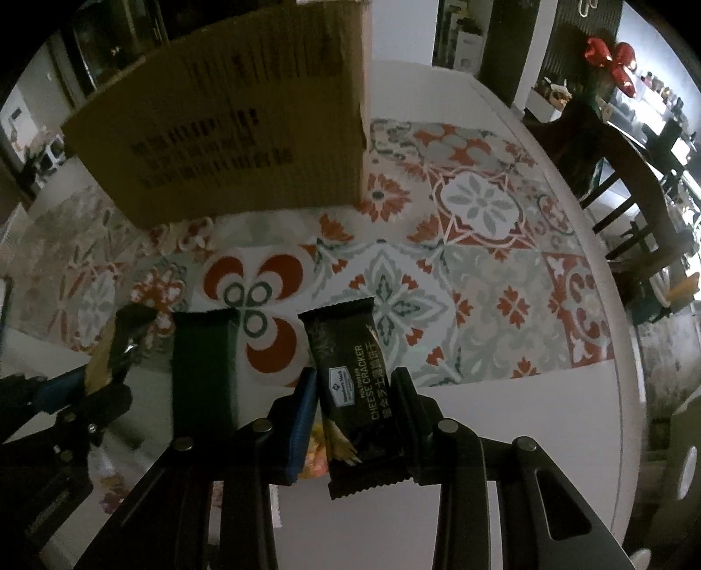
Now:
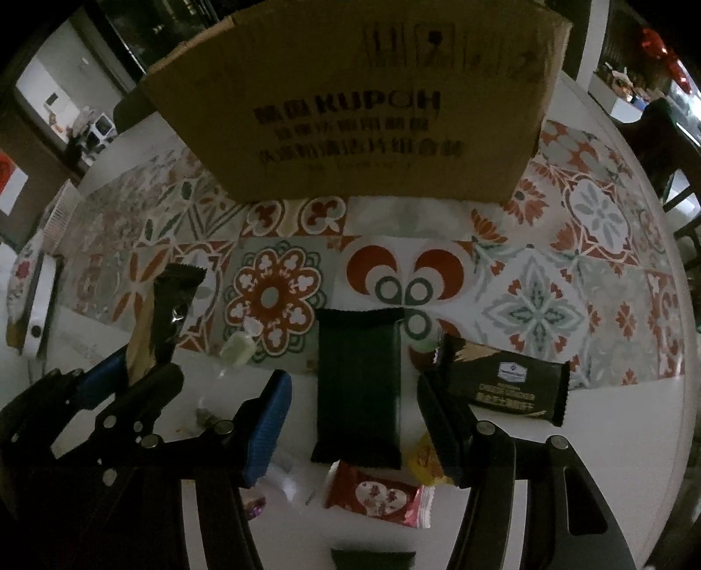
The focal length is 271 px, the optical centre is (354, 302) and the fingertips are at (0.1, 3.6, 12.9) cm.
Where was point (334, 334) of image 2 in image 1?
[183, 335]
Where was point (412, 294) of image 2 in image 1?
[253, 296]
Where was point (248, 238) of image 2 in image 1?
[141, 258]
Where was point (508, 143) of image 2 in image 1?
[332, 142]
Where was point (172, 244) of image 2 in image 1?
[90, 266]
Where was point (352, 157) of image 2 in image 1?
[205, 178]
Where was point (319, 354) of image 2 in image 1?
[173, 353]
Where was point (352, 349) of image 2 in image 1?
[195, 346]
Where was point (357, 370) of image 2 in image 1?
[197, 365]
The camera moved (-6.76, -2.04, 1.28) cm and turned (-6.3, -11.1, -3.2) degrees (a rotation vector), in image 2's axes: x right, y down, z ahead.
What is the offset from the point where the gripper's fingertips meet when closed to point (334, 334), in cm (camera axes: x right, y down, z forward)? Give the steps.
Match in image 1: (183, 335)
Lens distortion: too large to triangulate
Depth ~ 15.3 cm
Right of the camera = (x - centre x) * depth / focal length = (334 - 354) * 15.3 / 271 = -1.1 cm
Down from the camera = (y - centre y) * depth / focal length = (334 - 302) * 15.3 / 271 = 1.8 cm
From the fingertips = (right, down, depth) - fingertips = (-1.1, 1.8, 15.3) - (0.1, 3.6, 12.9) = (-1.2, -1.8, 2.4) cm
Between the fingers? no
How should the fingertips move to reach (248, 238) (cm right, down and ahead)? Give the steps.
Match in image 1: (141, 258)
Lens distortion: too large to triangulate
Depth ~ 20.3 cm
Right of the camera ~ -8.6 cm
Down from the camera ~ -5.2 cm
From the fingertips = (right, down, depth) - fingertips = (-8.6, -5.2, 20.3) - (0.1, 3.6, 12.9) = (-8.7, -8.8, 7.4) cm
Between the fingers? no
